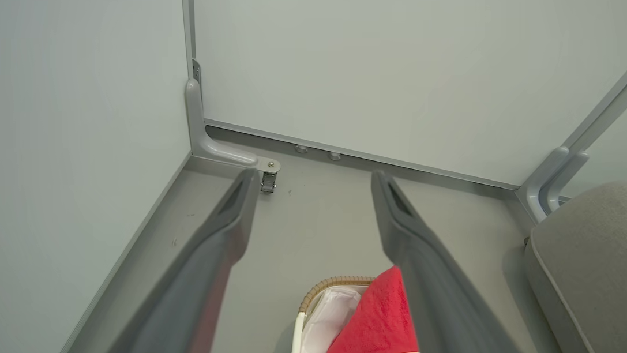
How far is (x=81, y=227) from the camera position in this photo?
12.94 inches

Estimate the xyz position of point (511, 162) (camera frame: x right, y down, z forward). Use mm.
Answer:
(544, -39, 767)

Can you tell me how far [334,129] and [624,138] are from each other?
0.748 meters

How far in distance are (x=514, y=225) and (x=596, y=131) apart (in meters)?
0.316

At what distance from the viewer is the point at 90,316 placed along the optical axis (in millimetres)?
439

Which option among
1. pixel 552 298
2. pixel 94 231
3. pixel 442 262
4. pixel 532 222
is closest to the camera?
pixel 442 262

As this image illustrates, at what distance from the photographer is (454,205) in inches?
32.40

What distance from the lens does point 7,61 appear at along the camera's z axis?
0.194 m

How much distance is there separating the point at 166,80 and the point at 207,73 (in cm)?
20.8

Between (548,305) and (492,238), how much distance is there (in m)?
0.220

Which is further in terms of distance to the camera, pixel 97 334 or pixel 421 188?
pixel 421 188

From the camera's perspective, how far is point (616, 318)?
0.429 m

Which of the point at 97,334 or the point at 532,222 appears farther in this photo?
the point at 532,222

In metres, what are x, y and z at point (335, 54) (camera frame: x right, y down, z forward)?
(0.049, -0.265, 0.594)

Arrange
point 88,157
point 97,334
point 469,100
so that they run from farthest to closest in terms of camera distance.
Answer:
1. point 469,100
2. point 97,334
3. point 88,157

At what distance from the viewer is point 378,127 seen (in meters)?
0.713

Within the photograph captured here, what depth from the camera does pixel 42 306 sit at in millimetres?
291

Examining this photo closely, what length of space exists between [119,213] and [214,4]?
0.431 m

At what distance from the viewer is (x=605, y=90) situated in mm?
616

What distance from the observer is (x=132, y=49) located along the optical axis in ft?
1.131

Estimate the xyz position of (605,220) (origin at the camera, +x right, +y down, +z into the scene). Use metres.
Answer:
(0.508, 0.078, 0.479)

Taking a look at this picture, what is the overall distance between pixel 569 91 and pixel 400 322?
0.658 metres

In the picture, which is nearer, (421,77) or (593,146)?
(421,77)
